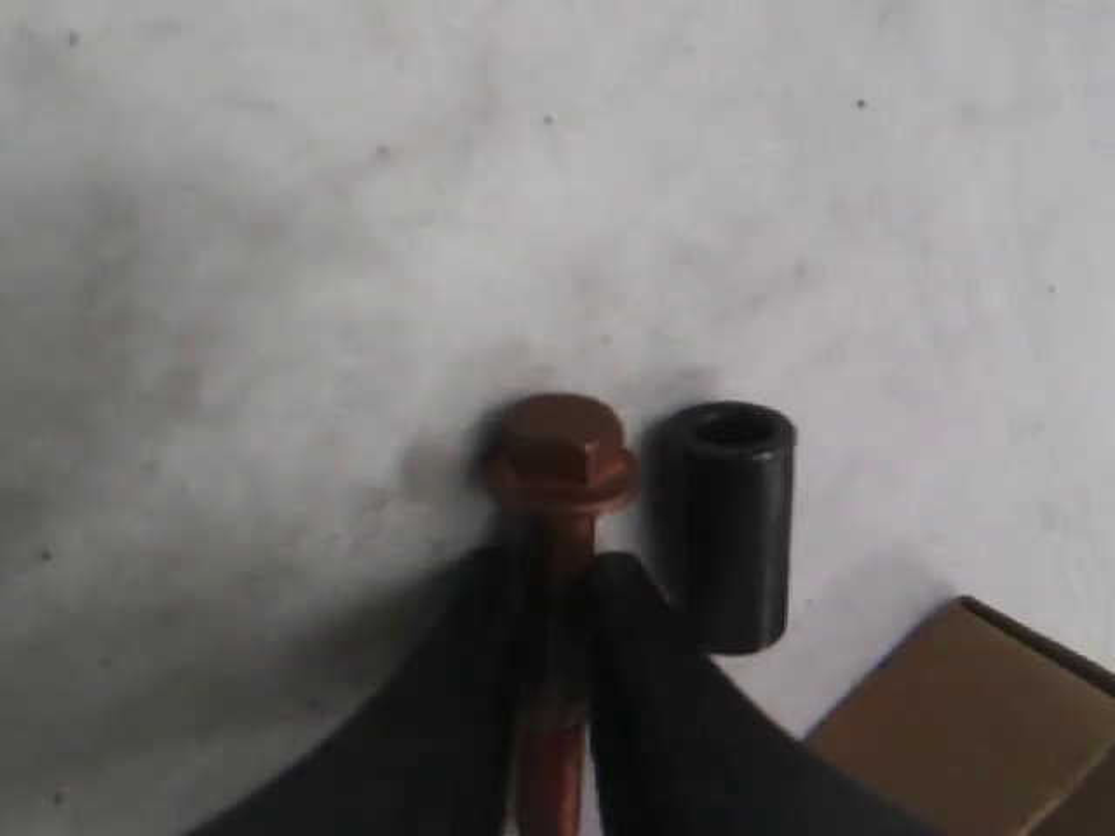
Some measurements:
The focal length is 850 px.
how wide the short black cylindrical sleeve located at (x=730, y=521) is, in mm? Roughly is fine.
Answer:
about 16mm
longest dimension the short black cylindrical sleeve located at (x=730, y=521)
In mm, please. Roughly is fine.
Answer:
about 34mm
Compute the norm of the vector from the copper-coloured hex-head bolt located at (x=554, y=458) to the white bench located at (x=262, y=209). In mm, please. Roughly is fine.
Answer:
about 42mm
